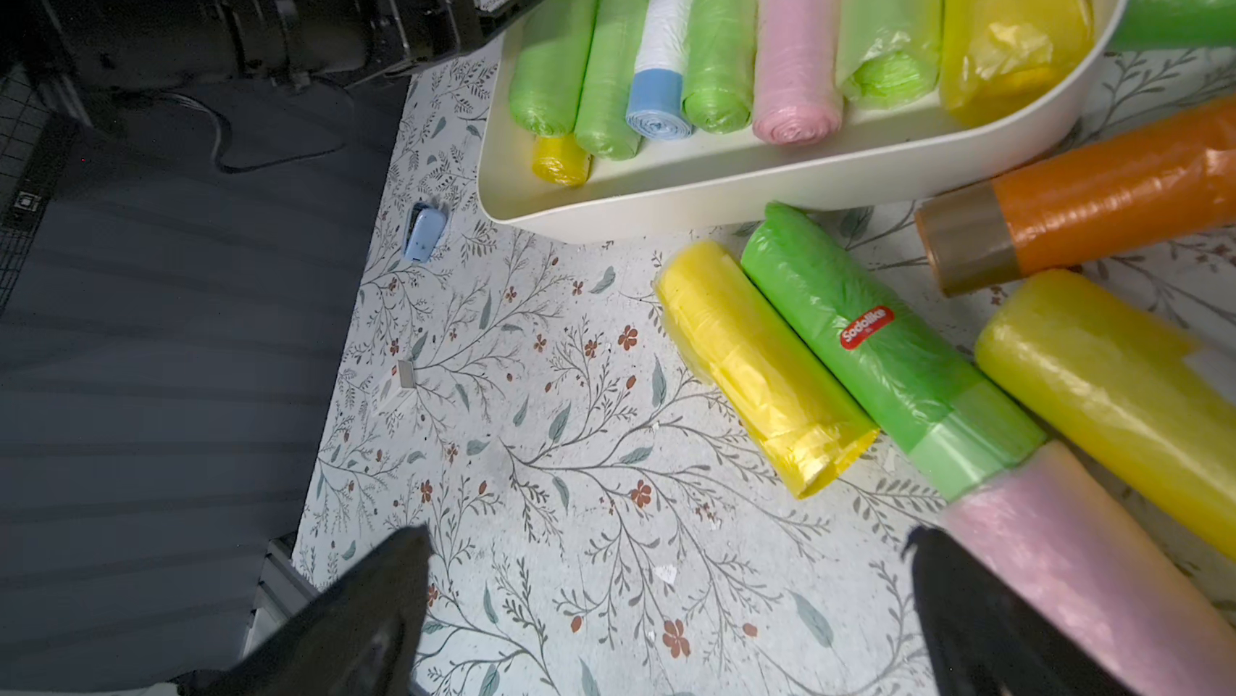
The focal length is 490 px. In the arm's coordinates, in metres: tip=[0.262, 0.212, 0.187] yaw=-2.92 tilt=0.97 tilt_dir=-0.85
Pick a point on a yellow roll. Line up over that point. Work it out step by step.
Yellow roll: pixel (761, 370)
Where the gripper would land: (888, 507)
Error right in the picture ≈ -0.039 m
Error up in the picture ≈ 0.057 m
Picture right, in the arm's axes = (cos(yaw), sin(yaw)) = (cos(-2.92), sin(-2.92)) = (-0.976, -0.220)
Picture up, in the arm's axes = (-sin(yaw), cos(yaw)) = (0.220, -0.976)
Move = error right × picture right + error up × picture up = -0.039 × (-0.976, -0.220) + 0.057 × (0.220, -0.976) = (0.051, -0.047) m
Goal = tip + move = (0.262, 0.212) + (0.051, -0.047) = (0.313, 0.165) m
Length of the move = √(0.051² + (-0.047)²) = 0.069 m
Lined up before moving (within 0.02 m)? 0.069 ≥ 0.02, so no
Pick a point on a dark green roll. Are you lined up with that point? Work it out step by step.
Dark green roll: pixel (879, 347)
Where the gripper would land: (888, 507)
Error right in the picture ≈ 0.014 m
Error up in the picture ≈ 0.061 m
Picture right, in the arm's axes = (cos(yaw), sin(yaw)) = (cos(-2.92), sin(-2.92)) = (-0.976, -0.220)
Picture up, in the arm's axes = (-sin(yaw), cos(yaw)) = (0.220, -0.976)
Move = error right × picture right + error up × picture up = 0.014 × (-0.976, -0.220) + 0.061 × (0.220, -0.976) = (0.000, -0.063) m
Goal = tip + move = (0.262, 0.212) + (0.000, -0.063) = (0.262, 0.149) m
Length of the move = √(0.000² + (-0.063)²) = 0.063 m
Lined up (within 0.02 m)? 0.063 ≥ 0.02, so no
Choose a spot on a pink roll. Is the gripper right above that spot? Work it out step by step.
Pink roll: pixel (1092, 591)
Where the gripper would land: (888, 507)
Error right in the picture ≈ 0.069 m
Error up in the picture ≈ -0.018 m
Picture right, in the arm's axes = (cos(yaw), sin(yaw)) = (cos(-2.92), sin(-2.92)) = (-0.976, -0.220)
Picture up, in the arm's axes = (-sin(yaw), cos(yaw)) = (0.220, -0.976)
Move = error right × picture right + error up × picture up = 0.069 × (-0.976, -0.220) + (-0.018) × (0.220, -0.976) = (-0.071, 0.002) m
Goal = tip + move = (0.262, 0.212) + (-0.071, 0.002) = (0.191, 0.214) m
Length of the move = √((-0.071)² + 0.002²) = 0.071 m
Lined up (within 0.02 m)? 0.071 ≥ 0.02, so no
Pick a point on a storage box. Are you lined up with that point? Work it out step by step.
Storage box: pixel (754, 184)
Where the gripper would land: (888, 507)
Error right in the picture ≈ -0.027 m
Error up in the picture ≈ 0.135 m
Picture right, in the arm's axes = (cos(yaw), sin(yaw)) = (cos(-2.92), sin(-2.92)) = (-0.976, -0.220)
Picture up, in the arm's axes = (-sin(yaw), cos(yaw)) = (0.220, -0.976)
Move = error right × picture right + error up × picture up = -0.027 × (-0.976, -0.220) + 0.135 × (0.220, -0.976) = (0.056, -0.126) m
Goal = tip + move = (0.262, 0.212) + (0.056, -0.126) = (0.318, 0.086) m
Length of the move = √(0.056² + (-0.126)²) = 0.138 m
Lined up (within 0.02 m)? 0.138 ≥ 0.02, so no
